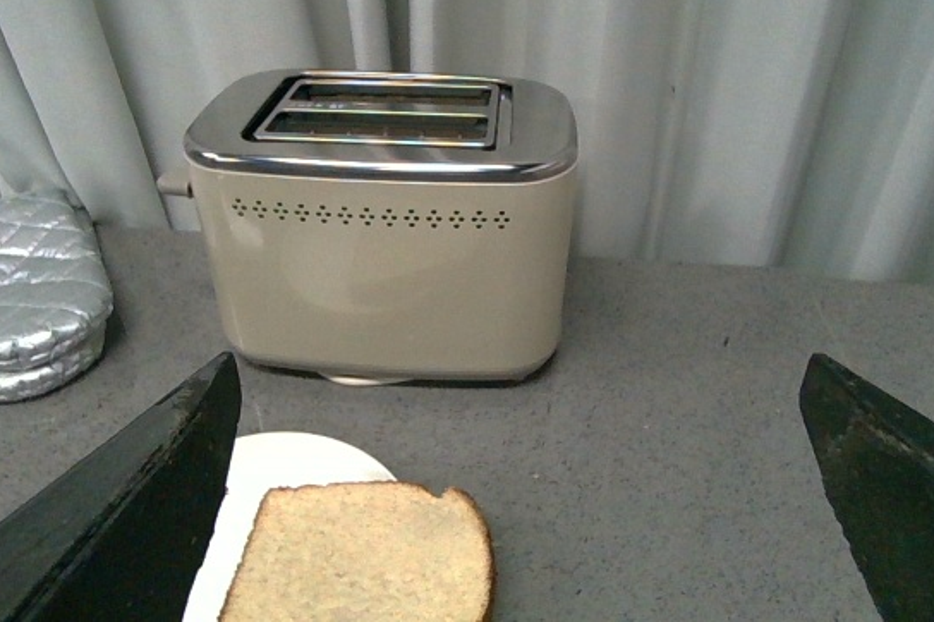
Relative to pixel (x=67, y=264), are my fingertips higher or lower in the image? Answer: Lower
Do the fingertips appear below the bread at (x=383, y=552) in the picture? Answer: No
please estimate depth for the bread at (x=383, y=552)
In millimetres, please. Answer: 347 mm
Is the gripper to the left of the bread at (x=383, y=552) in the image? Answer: No
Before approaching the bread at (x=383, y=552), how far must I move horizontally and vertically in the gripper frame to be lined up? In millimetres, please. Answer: 43 mm left / 251 mm down
